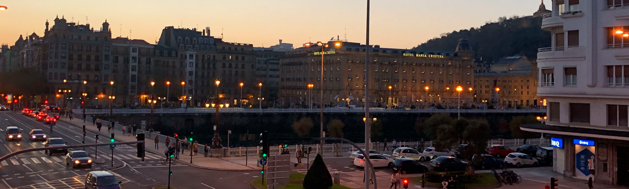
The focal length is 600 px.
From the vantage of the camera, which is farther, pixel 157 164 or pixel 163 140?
pixel 163 140

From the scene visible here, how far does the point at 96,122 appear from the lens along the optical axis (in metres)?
73.0

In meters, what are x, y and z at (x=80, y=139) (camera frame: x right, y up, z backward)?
(-24.43, -4.69, -61.65)

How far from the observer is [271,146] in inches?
2366

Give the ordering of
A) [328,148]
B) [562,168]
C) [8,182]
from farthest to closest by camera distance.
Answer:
[328,148] > [562,168] > [8,182]

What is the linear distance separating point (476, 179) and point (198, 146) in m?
26.7

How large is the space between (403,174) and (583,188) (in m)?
11.2

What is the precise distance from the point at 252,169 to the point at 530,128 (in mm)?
20614

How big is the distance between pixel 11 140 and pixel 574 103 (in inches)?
1997

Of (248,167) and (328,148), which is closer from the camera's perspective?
(248,167)

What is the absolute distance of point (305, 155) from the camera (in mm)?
53816

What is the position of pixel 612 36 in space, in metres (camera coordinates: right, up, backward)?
(19.18, 3.73, -39.34)

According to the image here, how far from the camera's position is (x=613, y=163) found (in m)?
39.2

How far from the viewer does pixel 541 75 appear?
44966 millimetres

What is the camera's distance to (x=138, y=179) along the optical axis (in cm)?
3730

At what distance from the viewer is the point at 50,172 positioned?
3910cm

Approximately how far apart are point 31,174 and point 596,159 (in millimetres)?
36994

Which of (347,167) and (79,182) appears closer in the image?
(79,182)

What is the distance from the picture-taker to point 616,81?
38.8 meters

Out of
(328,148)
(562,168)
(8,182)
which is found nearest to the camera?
(8,182)

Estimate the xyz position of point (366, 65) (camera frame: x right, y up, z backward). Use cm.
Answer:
(238, 134, -2754)

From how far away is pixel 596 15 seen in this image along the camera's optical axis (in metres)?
39.9

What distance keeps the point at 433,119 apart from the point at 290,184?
4741 cm
